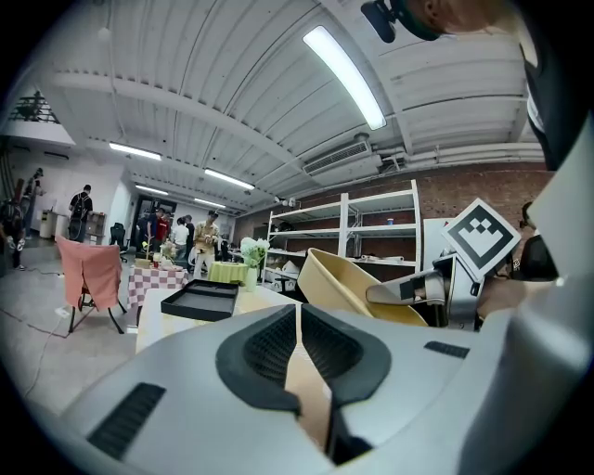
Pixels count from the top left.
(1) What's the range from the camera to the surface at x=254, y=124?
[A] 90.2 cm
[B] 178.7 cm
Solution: [B]
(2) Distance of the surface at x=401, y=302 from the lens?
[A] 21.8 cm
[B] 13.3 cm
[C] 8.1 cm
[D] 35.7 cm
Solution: [B]
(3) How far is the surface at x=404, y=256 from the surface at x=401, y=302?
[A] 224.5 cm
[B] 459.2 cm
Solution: [A]
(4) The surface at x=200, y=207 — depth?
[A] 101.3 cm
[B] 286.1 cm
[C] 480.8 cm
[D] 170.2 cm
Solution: [C]
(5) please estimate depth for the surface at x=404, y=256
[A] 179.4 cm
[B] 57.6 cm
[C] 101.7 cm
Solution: [A]
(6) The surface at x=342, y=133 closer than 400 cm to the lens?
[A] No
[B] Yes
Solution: [B]
